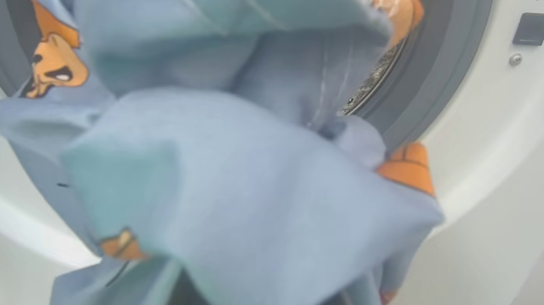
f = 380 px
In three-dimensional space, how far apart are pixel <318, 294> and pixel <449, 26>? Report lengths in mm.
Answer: ~251 mm
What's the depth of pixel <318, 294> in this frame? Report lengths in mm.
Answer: ~63 mm
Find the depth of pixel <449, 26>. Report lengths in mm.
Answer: ~259 mm
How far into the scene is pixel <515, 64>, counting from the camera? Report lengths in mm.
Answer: ~279 mm
